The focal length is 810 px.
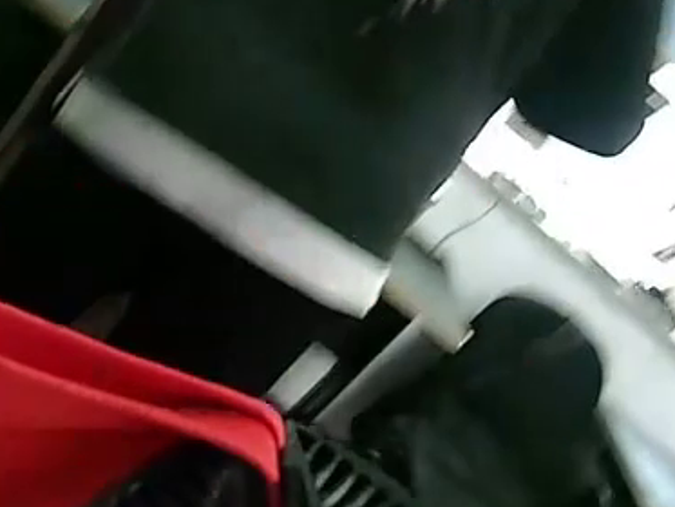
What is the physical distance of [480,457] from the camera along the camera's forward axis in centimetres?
210.4

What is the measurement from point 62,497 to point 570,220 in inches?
102.44

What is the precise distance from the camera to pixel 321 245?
85.3 cm

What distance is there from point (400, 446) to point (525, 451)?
1.224 feet

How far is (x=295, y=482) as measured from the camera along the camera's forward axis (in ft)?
0.387

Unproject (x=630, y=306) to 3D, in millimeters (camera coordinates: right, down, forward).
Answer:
(950, 175, 2673)

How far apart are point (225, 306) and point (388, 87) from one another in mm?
305

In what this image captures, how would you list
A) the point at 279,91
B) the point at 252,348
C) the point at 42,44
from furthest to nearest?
the point at 42,44 > the point at 252,348 > the point at 279,91

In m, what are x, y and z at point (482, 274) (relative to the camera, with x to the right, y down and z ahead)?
(0.477, 0.070, 2.705)

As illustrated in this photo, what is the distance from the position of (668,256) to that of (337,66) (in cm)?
210.1

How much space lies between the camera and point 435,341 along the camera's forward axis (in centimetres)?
218.0

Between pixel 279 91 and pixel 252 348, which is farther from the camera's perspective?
pixel 252 348

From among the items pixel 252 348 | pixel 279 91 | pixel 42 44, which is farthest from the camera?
pixel 42 44

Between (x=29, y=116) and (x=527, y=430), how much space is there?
1.479 meters

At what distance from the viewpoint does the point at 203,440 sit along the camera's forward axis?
0.123 meters

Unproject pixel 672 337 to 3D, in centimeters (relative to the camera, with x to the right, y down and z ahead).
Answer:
(108.5, 27.5, 267.1)

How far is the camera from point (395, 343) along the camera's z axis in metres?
2.204

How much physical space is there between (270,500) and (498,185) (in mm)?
2561

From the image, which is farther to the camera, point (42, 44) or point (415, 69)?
point (42, 44)

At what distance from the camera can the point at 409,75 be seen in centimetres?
79.3

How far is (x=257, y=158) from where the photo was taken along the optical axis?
801 millimetres

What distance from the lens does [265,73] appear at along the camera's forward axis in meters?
0.783
